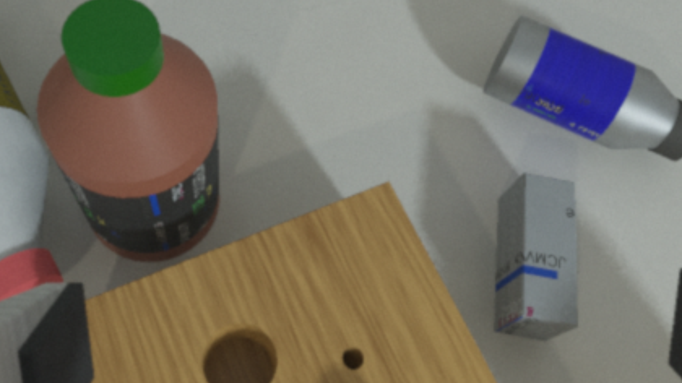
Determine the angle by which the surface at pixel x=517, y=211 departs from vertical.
About 2°

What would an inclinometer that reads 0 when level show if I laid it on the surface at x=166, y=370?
About 0°

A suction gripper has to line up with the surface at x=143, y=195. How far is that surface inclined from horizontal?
About 90°

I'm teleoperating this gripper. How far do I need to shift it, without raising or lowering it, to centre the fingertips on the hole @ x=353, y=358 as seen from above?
About 29 mm

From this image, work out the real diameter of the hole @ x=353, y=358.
About 8 mm

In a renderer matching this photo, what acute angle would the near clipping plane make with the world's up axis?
About 66°

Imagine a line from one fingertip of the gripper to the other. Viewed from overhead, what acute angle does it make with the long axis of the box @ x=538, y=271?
About 80°

